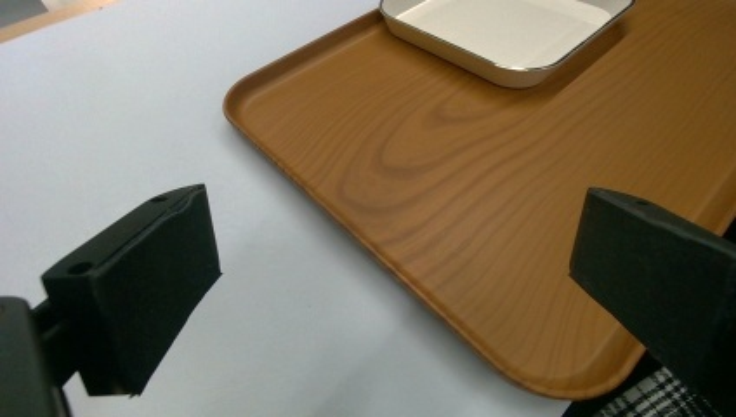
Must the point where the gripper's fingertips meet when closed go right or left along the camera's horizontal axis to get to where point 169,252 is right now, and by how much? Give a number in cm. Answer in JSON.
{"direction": "left", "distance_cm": 5.0}

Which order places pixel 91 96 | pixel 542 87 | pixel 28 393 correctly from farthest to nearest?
pixel 91 96 > pixel 542 87 > pixel 28 393

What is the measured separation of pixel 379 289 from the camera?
0.178 meters

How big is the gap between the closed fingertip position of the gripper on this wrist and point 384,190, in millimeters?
98

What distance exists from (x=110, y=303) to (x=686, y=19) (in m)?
0.397

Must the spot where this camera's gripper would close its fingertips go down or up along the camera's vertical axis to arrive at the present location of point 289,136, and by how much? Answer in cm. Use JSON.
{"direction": "up", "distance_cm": 4.8}

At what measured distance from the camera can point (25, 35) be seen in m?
0.348

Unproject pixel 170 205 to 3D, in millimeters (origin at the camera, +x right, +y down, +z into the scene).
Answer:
(-43, -1, 82)

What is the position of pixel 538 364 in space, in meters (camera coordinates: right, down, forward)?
(0.068, 0.062, 0.150)

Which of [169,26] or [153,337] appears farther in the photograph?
[169,26]

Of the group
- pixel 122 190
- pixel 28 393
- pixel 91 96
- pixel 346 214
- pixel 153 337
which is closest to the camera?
pixel 28 393

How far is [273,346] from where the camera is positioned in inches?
6.50

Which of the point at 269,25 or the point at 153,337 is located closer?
the point at 153,337

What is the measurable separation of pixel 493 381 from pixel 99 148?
27.3cm

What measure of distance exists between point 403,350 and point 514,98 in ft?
0.583

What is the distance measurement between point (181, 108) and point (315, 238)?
0.512 feet

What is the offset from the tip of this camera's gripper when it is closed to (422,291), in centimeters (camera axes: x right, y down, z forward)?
(1.5, 3.5, 6.0)

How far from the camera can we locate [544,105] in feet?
0.788

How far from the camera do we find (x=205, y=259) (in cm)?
9.1

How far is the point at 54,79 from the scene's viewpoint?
303 mm

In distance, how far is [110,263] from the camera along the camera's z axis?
0.062 metres

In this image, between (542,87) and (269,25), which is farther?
(269,25)

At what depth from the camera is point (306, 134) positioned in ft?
0.784

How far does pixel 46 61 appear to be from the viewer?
32.0cm

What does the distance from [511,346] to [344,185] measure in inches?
4.56

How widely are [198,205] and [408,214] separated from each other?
0.126m

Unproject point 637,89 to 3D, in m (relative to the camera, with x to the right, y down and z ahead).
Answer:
(0.176, -0.078, 0.244)
